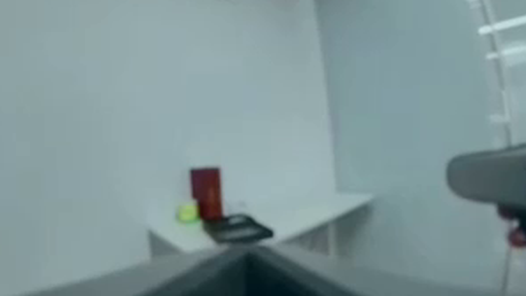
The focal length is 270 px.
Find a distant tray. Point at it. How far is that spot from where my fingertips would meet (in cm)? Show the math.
Where the fingertips would meet: pixel (263, 236), depth ≈ 11.0 cm
Distant tray: pixel (239, 229), depth ≈ 104.0 cm
Ahead = object depth − fingertip depth = 104.0 − 11.0 = 93.0 cm
Right of the fingertips ≈ -2.7 cm
Down from the fingertips ≈ 42.2 cm
Straight-line distance = √(ahead² + right² + down²) = √(93.0² + (-2.7)² + 42.2²) = 102.2 cm
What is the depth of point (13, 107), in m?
0.929
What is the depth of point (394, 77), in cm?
148.8
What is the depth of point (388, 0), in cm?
150.6
